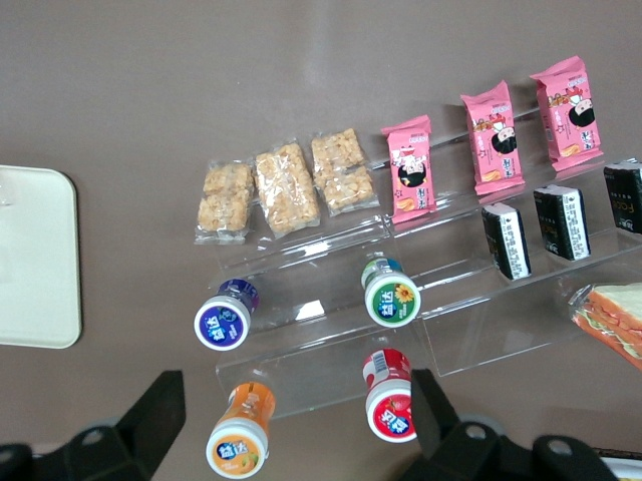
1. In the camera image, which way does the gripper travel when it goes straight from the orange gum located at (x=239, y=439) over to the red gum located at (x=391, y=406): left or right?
right
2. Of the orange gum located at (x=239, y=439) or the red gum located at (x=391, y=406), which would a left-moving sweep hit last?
the orange gum
